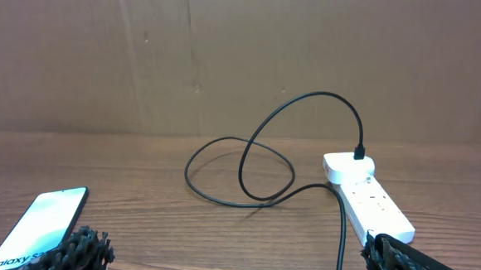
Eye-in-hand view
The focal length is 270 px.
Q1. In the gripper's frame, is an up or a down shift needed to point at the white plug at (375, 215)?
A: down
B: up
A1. A

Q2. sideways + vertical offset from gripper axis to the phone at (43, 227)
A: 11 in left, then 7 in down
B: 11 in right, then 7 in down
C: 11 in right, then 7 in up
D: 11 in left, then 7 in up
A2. A

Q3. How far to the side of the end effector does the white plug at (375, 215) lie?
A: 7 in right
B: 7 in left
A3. A

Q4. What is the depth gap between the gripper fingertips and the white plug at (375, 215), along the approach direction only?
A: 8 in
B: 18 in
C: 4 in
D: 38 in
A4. A

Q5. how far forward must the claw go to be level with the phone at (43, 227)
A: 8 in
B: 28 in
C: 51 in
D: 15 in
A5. A

